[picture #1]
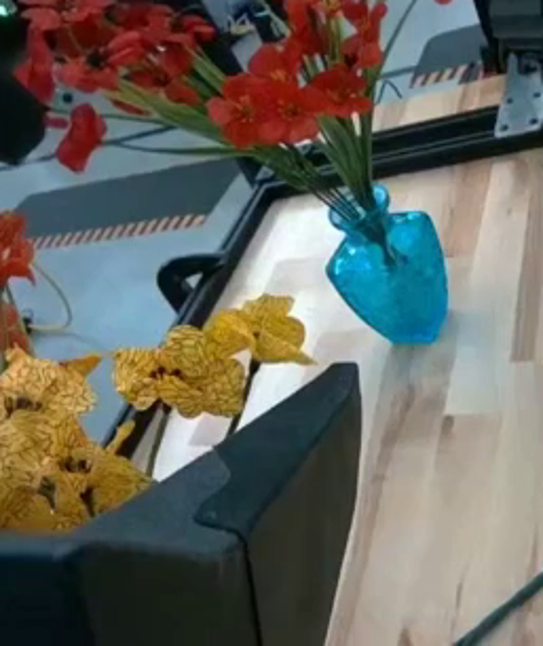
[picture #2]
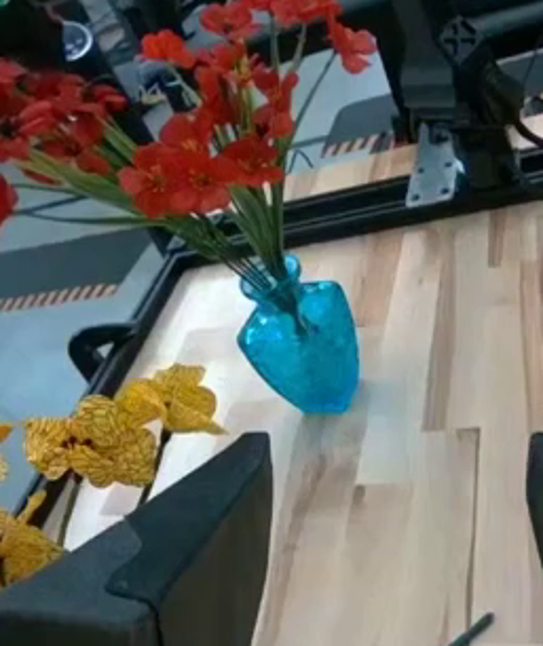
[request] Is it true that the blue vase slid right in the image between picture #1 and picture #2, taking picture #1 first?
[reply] No
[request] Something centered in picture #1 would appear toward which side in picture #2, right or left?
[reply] Left
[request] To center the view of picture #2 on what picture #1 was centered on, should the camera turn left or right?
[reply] Left
